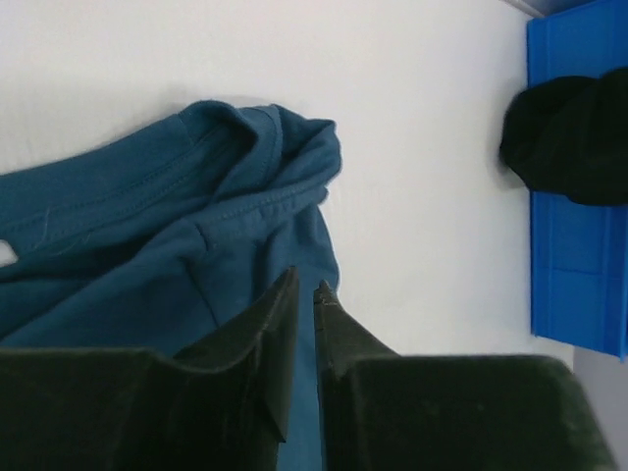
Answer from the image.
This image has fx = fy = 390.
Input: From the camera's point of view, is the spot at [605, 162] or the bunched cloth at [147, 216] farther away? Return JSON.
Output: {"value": "spot at [605, 162]"}
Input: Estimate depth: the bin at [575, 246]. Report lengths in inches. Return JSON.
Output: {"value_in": 15}
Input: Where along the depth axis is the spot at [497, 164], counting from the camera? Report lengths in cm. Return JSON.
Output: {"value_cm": 33}
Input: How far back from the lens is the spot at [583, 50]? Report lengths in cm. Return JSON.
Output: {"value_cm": 32}
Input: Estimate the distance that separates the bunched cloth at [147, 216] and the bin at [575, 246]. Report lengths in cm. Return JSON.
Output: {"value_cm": 40}
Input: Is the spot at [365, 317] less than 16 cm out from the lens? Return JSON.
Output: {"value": false}
